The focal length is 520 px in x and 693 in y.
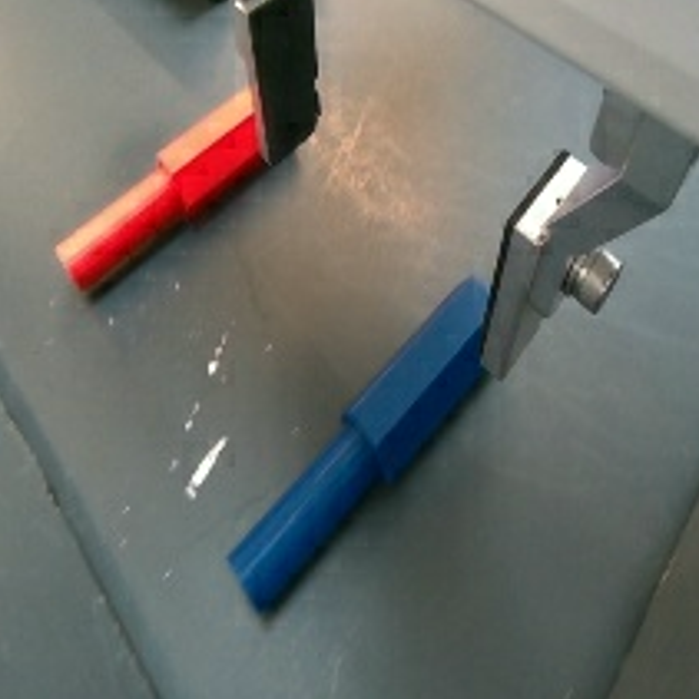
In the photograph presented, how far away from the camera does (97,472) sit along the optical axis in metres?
0.169

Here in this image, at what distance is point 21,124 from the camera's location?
243 mm

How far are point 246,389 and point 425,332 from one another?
0.063 m

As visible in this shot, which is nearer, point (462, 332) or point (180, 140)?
point (462, 332)

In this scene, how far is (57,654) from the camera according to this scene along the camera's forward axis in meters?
0.129

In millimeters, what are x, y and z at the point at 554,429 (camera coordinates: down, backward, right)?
(19, -166, 67)

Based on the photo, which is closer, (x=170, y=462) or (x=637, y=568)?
(x=637, y=568)

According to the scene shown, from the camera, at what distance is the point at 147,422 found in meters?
0.175

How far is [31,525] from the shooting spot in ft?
0.485

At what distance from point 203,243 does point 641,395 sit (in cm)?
16.5

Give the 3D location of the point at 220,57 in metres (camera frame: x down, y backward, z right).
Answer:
(-0.109, -0.255, -0.064)

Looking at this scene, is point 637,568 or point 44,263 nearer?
point 637,568

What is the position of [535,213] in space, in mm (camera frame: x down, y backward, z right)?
(-22, -109, 40)

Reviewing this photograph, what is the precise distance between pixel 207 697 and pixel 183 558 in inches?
1.19

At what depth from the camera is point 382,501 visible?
0.525 feet

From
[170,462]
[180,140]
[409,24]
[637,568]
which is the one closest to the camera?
[637,568]

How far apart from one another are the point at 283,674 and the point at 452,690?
4.6 centimetres

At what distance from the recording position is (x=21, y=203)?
0.221 metres

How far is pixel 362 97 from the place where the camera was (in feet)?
0.779

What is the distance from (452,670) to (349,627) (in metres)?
0.029

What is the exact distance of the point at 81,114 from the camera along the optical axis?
0.243 metres

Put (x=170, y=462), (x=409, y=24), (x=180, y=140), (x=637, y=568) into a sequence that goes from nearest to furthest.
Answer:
1. (x=637, y=568)
2. (x=170, y=462)
3. (x=180, y=140)
4. (x=409, y=24)

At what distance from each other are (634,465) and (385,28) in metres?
0.193
